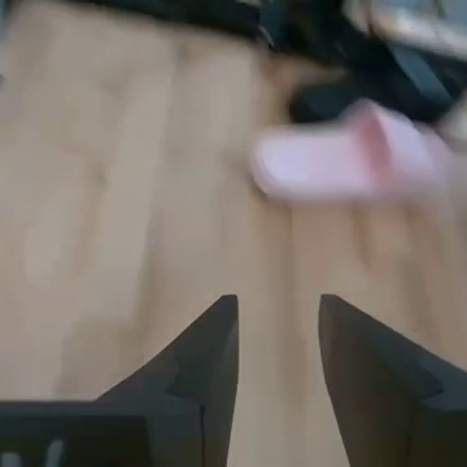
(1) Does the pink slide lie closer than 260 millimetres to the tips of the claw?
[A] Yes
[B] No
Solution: [B]
